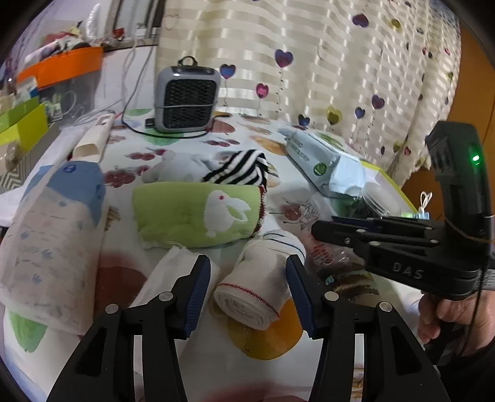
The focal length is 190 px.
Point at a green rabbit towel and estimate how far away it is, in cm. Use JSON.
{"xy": [186, 214], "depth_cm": 14.5}
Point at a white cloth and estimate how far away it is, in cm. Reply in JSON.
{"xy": [251, 295], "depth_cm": 10.6}
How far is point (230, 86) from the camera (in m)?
0.46
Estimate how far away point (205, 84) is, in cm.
27.5
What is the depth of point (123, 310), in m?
0.07
